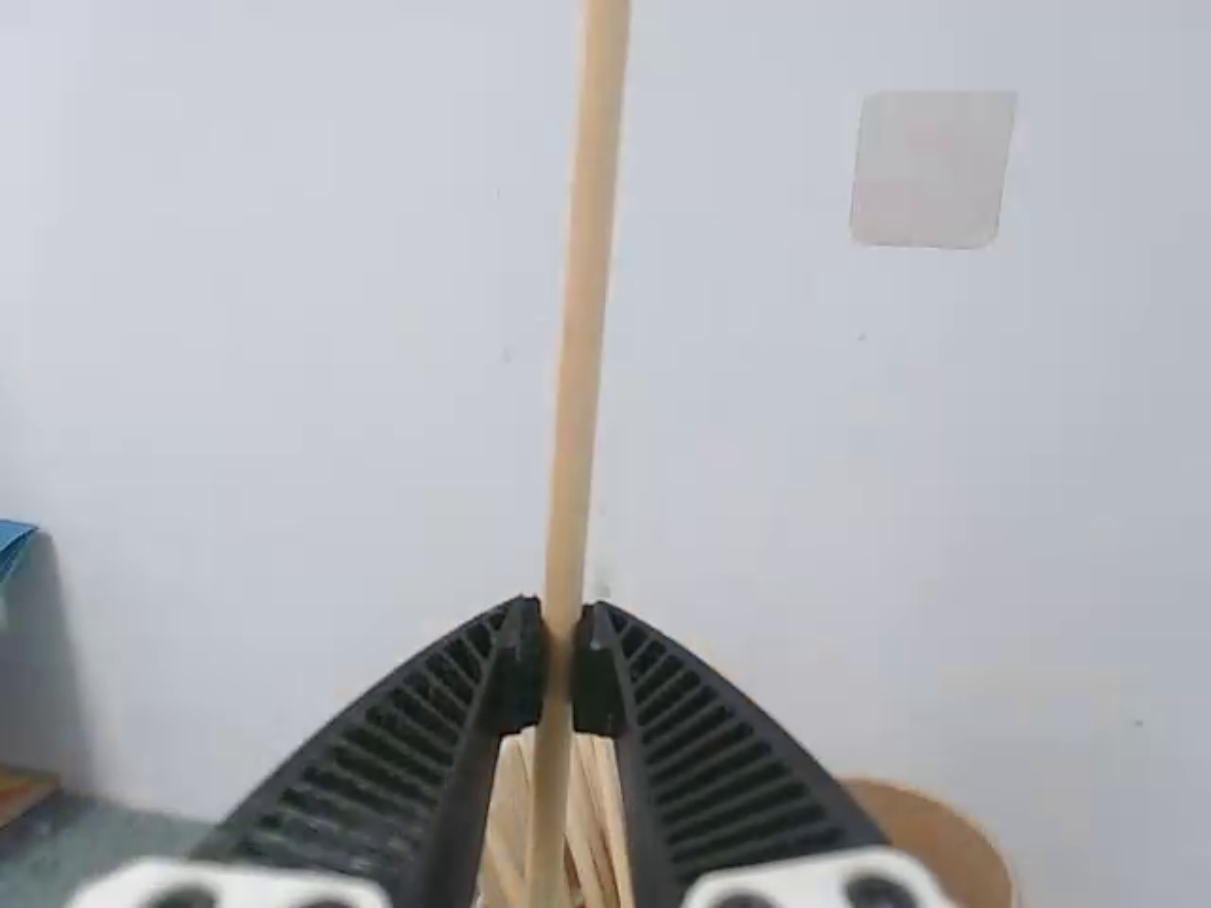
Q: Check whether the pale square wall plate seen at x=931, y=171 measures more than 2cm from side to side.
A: yes
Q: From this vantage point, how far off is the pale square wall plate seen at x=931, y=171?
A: 333mm
